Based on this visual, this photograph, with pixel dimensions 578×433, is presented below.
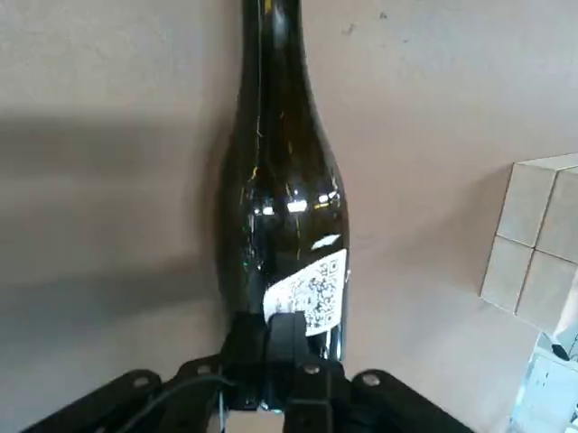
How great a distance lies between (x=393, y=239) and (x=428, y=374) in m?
0.266

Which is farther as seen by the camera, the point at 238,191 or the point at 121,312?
the point at 121,312

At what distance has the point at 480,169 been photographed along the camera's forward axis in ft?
1.305

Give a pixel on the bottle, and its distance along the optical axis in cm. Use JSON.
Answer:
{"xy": [289, 171], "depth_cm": 17.8}

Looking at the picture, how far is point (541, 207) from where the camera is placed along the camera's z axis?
0.415m

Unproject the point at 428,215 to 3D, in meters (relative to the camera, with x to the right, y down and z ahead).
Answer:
(0.146, -0.005, 0.373)

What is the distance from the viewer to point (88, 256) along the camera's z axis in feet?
0.672

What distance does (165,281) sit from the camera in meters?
0.236

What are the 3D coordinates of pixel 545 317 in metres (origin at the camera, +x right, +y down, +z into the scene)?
(0.315, 0.122, 0.430)

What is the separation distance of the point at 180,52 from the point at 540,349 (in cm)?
273.0

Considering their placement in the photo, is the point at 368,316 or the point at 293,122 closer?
the point at 293,122

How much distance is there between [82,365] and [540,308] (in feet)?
1.619

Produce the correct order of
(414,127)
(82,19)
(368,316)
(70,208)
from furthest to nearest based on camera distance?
(368,316) → (414,127) → (70,208) → (82,19)

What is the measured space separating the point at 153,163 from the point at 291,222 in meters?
0.094

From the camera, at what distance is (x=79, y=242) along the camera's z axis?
0.200 m

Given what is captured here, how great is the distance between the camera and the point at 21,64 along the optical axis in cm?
16.3

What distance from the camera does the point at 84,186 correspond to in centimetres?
19.2

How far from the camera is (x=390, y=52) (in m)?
0.277
